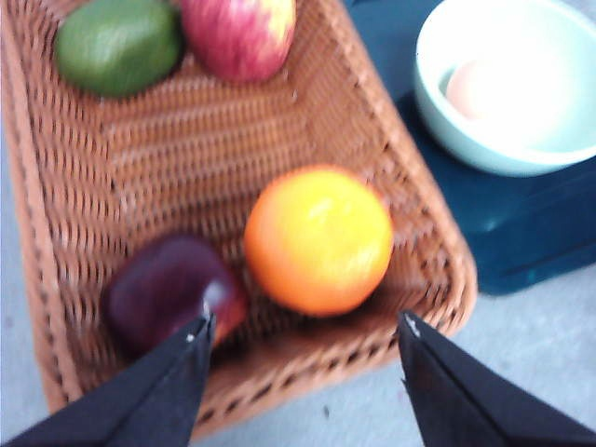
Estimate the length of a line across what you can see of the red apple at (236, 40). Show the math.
True size ≈ 6.4 cm
Edge pixels: (187, 40), (291, 40)
Size in pixels = 291 - 187 = 104 px
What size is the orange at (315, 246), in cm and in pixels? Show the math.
True size ≈ 7.4 cm
Edge pixels: (285, 306), (351, 175)
Size in pixels = √((351 - 285)² + (306 - 175)²) = 147 px
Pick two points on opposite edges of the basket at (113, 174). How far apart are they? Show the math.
True size ≈ 19.9 cm
Edge pixels: (21, 228), (429, 174)
Size in pixels = √((429 - 21)² + (228 - 174)²) = 412 px
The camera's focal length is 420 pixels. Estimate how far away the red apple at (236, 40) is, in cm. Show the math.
Depth = focal length · true size / size in pixels = 420 · 6.4 / 104 = 25.8 cm
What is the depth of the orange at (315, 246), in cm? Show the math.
Depth = focal length · true size / size in pixels = 420 · 7.4 / 147 = 21.1 cm
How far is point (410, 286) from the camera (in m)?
0.229
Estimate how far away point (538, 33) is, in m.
0.311
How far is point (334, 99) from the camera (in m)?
0.266
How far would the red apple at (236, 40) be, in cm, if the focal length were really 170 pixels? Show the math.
Depth = focal length · true size / size in pixels = 170 · 6.4 / 104 = 10.5 cm
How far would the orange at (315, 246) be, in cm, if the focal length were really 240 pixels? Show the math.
Depth = focal length · true size / size in pixels = 240 · 7.4 / 147 = 12.1 cm
